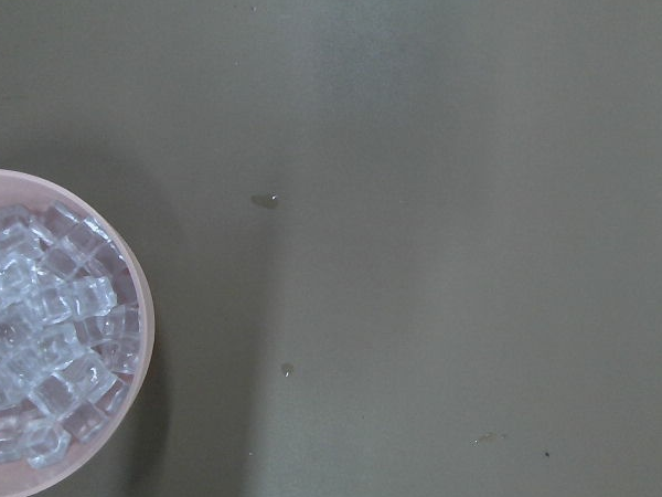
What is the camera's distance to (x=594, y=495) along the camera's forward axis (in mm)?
390

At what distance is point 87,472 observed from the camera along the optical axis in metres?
0.392

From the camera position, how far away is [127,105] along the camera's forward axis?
41.6cm

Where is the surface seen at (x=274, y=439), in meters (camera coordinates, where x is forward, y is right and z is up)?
(0.394, -0.044, -0.147)

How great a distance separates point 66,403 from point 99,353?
0.036m

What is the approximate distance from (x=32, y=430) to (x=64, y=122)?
9.29 inches

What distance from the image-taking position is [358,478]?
39.2 centimetres

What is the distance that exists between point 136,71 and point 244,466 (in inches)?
12.84

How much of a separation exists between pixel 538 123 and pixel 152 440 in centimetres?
39.6

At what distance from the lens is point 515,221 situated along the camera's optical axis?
1.340 feet

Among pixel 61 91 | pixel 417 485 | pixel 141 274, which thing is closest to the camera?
pixel 141 274

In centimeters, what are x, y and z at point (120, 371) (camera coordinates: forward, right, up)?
(34.2, -14.0, -8.2)

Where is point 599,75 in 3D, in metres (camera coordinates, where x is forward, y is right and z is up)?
(0.418, 0.222, 0.143)

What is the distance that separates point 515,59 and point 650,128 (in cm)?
12.4

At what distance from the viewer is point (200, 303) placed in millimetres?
403

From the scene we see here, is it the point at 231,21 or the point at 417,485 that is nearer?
the point at 417,485

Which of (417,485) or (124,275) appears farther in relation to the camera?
(417,485)

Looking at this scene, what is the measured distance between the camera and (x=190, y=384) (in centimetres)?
39.8

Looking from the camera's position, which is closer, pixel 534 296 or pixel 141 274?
pixel 141 274

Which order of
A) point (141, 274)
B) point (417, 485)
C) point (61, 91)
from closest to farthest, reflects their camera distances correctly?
1. point (141, 274)
2. point (417, 485)
3. point (61, 91)

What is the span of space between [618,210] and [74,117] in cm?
44.6

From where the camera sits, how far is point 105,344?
34.6 cm

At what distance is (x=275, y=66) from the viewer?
0.419 metres
